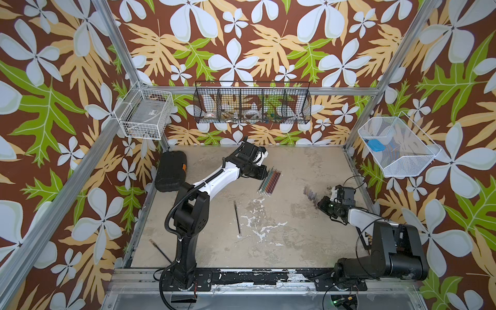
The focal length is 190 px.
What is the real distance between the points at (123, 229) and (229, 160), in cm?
59.3
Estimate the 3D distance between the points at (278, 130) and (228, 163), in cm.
60.5
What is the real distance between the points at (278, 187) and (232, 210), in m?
0.275
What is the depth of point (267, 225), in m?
0.907
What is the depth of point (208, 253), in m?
0.828
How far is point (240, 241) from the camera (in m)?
0.857
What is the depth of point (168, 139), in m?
1.235
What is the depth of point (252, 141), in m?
1.244
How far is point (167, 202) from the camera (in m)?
0.980
